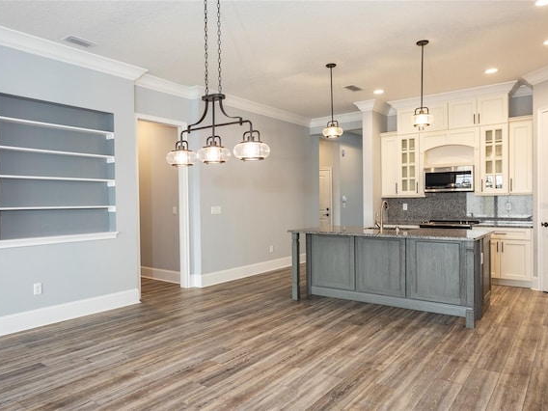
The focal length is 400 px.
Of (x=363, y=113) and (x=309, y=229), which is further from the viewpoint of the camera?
(x=363, y=113)

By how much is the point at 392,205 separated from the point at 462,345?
399 centimetres

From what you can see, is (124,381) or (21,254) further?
(21,254)

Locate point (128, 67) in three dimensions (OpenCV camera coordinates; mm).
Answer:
(-1740, -1658, 4780)

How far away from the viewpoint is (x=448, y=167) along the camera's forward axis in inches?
252

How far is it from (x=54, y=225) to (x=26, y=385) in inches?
80.9

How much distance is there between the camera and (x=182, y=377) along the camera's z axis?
9.52 ft

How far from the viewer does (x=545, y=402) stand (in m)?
2.52

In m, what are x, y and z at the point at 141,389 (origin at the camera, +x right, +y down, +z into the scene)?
(-0.91, 1.25, 2.72)

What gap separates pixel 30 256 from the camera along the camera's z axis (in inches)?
159

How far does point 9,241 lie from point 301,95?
4.43 metres

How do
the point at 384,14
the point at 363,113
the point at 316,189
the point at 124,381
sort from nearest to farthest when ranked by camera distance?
the point at 124,381, the point at 384,14, the point at 363,113, the point at 316,189

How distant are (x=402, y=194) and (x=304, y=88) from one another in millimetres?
2492

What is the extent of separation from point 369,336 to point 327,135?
7.67ft

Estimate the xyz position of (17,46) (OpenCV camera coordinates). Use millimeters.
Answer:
(-2535, -1570, 3924)

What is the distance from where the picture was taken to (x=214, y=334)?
3842 millimetres

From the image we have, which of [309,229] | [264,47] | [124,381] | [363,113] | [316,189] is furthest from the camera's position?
[316,189]

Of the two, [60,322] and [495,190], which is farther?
[495,190]

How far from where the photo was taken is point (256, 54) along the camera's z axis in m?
4.55

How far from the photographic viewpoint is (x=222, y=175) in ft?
20.6

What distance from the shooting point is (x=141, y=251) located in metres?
6.83

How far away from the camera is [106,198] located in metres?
4.86

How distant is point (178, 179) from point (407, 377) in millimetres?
4209
